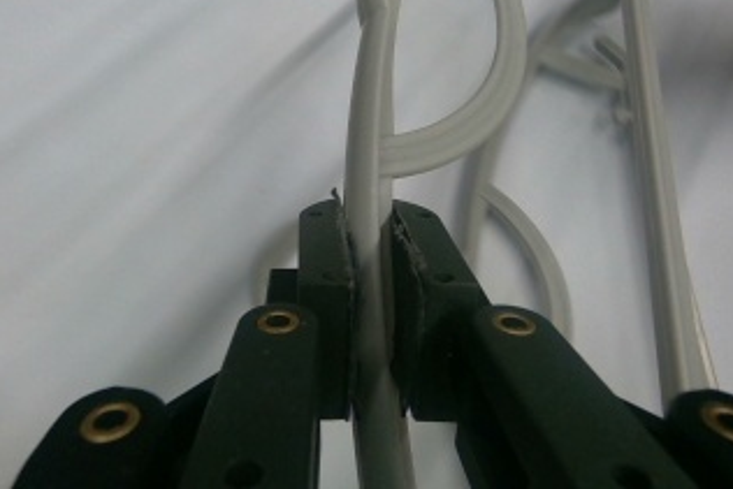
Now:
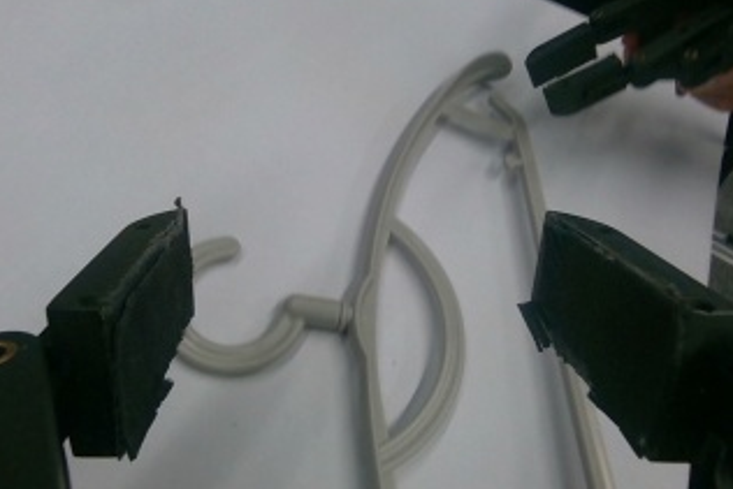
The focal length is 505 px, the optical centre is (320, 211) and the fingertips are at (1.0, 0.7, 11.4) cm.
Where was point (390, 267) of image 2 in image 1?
[488, 238]
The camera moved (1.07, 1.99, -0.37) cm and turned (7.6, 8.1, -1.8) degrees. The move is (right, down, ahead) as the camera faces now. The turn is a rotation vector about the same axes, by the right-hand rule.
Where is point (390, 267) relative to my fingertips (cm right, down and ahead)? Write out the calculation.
In image 1: (488, 238)
Lens distortion: small
Corrected for the turn = (488, 238) rotated by (-7.6, -8.1, 1.8) degrees = (412, 308)
Disparity in y = 308 − 267 = 41 px
Pixels from centre = 308 − 211 = 97 px
Depth = (focal length × move down − pixels from centre × move ahead) / disparity = (505 × 1.99 − 97 × (-0.37)) / 41 = (1004.95 − (-35.89)) / 41 = 1040.84 / 41 = 25.4 cm
Right of the camera = (x − centre x) × depth / focal length = (390 − 320) × 25.4 / 505 = 3.5 cm
Down from the camera = (y − centre y) × depth / focal length = (267 − 211) × 25.4 / 505 = 2.8 cm
Offset = (right, down, depth) − fingertips = (3.5, 2.8, 25.4) − (1.0, 0.7, 11.4) = (2.5, 2.1, 14.0) cm
If I closed now, would that point be between the fingertips? no
